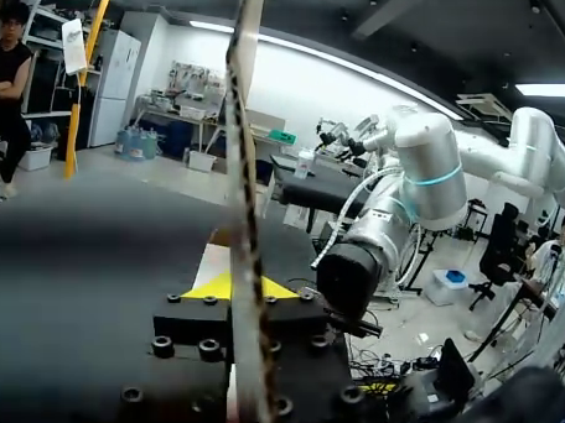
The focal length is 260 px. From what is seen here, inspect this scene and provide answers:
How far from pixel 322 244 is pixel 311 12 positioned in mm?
4089

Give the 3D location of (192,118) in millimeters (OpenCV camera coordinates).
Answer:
(-1490, -1565, 4002)

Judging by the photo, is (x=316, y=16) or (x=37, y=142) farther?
(x=316, y=16)

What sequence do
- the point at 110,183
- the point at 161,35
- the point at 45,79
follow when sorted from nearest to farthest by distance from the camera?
1. the point at 110,183
2. the point at 45,79
3. the point at 161,35

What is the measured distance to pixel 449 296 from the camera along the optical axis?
198.1cm

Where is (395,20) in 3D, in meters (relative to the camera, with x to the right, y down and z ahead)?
(1.985, -2.922, 3.082)

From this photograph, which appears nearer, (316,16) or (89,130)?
(89,130)

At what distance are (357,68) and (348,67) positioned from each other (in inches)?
8.06

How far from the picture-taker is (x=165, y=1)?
135.71 inches

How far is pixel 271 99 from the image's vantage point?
4.522 metres

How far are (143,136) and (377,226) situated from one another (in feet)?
12.004

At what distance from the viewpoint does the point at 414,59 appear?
13.750 ft

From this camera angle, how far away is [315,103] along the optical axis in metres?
4.628

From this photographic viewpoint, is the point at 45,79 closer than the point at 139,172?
Yes

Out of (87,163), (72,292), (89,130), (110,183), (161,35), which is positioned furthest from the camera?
(161,35)

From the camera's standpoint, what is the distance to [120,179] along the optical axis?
2.101 ft

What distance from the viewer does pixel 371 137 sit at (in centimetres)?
140.8

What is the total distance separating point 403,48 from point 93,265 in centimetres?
565.1

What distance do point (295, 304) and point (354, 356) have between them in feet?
4.998

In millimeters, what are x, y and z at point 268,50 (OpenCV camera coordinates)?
(-179, -3008, 4230)

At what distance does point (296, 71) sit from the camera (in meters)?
4.410

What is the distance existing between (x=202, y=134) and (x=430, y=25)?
169.16 inches

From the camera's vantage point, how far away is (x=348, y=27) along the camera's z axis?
3796mm
